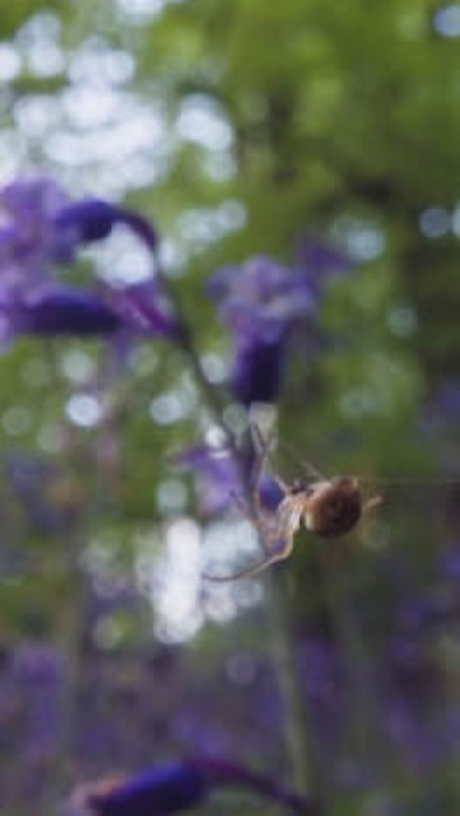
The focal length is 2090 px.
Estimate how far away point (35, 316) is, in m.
0.276
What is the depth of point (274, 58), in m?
0.374
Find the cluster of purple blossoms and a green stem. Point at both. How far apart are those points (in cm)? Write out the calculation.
Cluster of purple blossoms: pixel (270, 312), depth ≈ 28.5 cm
Green stem: pixel (277, 583), depth ≈ 26.4 cm
Difference in the image plane ≈ 3.5 cm
Depth difference = 28.5 − 26.4 = 2.1 cm
Distance = √(difference in the image plane² + depth difference²) = √(3.5² + 2.1²) = 4.1 cm
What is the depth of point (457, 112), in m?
0.381
